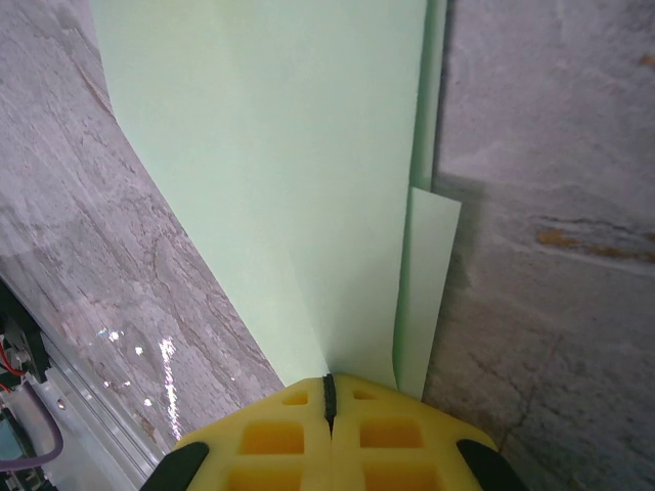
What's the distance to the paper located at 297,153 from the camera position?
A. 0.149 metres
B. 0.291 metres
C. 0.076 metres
C

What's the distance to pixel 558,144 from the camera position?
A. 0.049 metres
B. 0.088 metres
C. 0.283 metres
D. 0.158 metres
A

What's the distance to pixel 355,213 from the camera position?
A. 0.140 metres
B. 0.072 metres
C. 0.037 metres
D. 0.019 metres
B

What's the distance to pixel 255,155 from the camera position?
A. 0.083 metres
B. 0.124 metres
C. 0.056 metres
A

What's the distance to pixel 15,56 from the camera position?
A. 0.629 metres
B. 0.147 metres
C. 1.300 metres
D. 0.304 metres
B

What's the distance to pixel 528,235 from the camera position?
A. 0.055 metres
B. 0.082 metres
A

